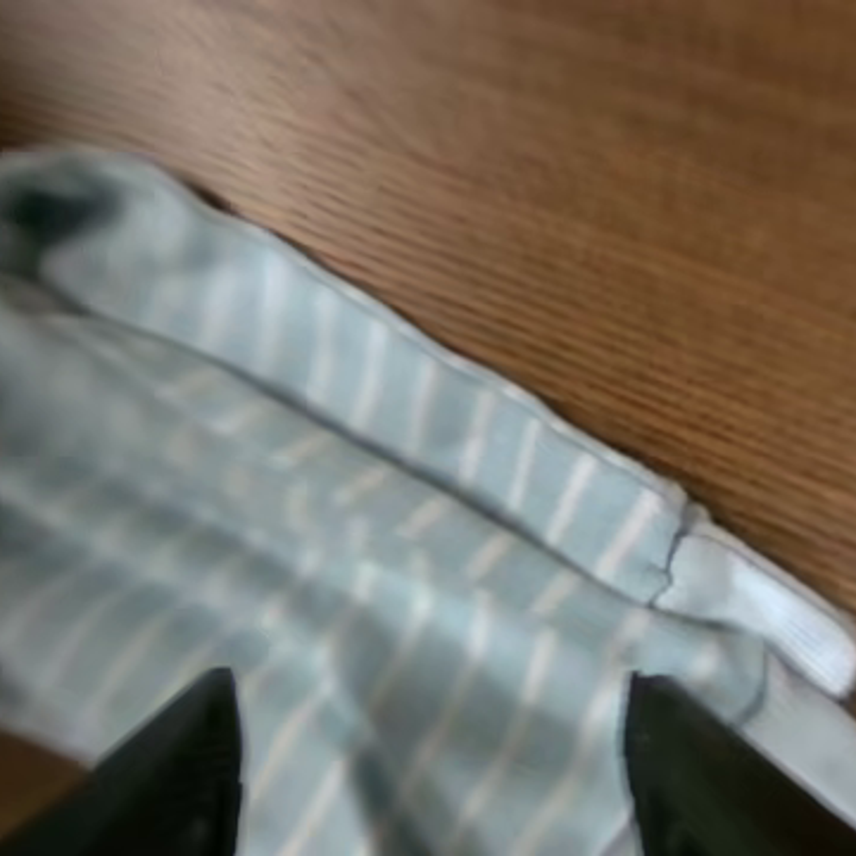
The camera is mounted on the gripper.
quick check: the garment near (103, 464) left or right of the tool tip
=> Left
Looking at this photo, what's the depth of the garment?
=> Approx. 119 mm
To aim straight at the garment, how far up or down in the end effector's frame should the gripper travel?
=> Up 16 mm
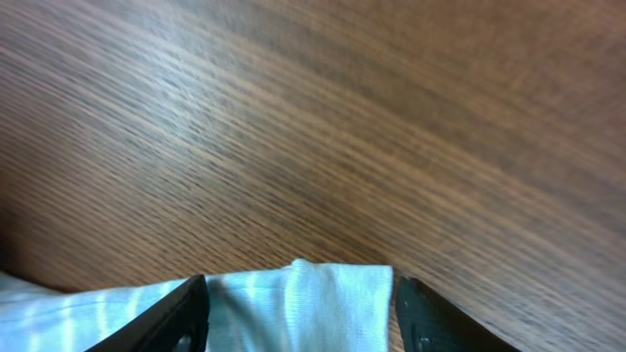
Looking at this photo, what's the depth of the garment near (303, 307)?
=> Approx. 104 mm
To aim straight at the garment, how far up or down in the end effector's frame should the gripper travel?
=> Down 12 mm
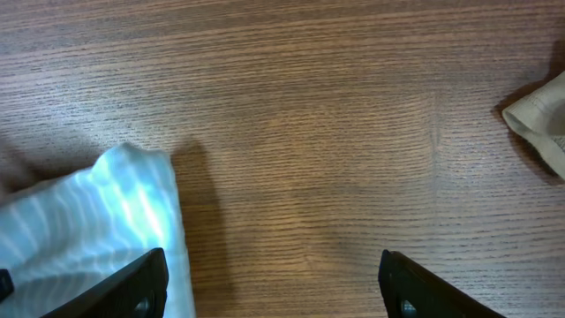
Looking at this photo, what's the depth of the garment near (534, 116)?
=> Approx. 149 mm
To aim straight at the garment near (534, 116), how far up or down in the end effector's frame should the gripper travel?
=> Up 29 mm
